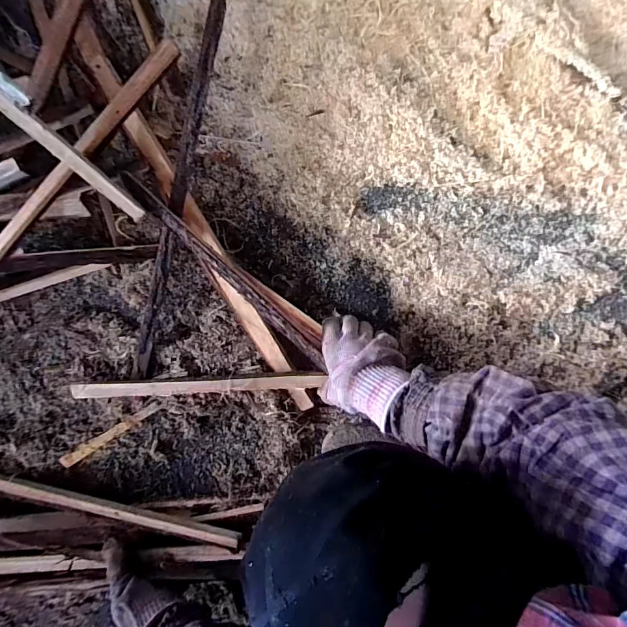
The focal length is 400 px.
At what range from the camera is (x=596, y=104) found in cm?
48.7

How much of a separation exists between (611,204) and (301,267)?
38.8 cm

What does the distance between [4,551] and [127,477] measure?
0.571ft

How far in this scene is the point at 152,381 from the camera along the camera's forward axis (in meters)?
0.514

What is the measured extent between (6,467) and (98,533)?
0.552ft

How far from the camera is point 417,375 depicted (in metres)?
0.379

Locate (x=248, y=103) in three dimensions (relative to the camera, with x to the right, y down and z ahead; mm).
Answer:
(-83, -267, 510)

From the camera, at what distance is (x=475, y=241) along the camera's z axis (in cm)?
50.6

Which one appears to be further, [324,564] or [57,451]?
[57,451]

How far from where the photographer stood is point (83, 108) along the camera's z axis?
50.5cm

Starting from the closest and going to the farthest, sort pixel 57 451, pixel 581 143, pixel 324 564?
pixel 324 564 < pixel 581 143 < pixel 57 451

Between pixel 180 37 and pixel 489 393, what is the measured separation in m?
0.539

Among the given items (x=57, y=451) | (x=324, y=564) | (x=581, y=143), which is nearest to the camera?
(x=324, y=564)

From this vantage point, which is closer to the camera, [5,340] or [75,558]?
[75,558]

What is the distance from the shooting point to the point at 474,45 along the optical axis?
1.609ft

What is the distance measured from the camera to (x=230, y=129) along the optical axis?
520 mm

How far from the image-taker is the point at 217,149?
525 mm

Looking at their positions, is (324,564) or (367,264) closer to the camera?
(324,564)

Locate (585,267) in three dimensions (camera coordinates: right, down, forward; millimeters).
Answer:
(335, -57, 493)

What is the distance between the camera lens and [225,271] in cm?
45.8

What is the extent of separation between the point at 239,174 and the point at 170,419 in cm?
33.9

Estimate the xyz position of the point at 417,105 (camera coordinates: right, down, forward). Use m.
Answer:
(0.125, -0.250, 0.481)

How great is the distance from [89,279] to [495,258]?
0.541 meters
